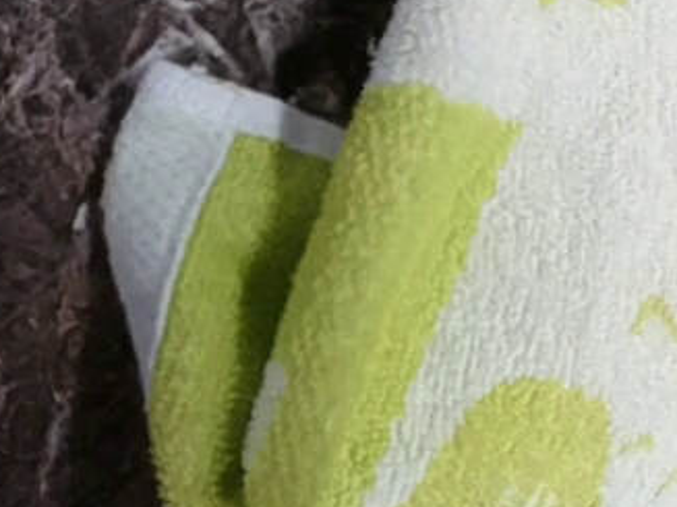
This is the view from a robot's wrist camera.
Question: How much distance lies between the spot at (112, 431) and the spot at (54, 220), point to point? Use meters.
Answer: ~0.034 meters.

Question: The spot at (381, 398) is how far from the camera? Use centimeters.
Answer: ~9.6 centimeters.

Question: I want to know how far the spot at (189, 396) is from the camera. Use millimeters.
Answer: ~89 millimeters.

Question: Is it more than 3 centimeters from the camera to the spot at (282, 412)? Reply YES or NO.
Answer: YES.

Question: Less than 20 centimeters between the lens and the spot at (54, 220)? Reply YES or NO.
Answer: YES.

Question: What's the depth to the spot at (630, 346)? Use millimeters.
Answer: ~107 millimeters.

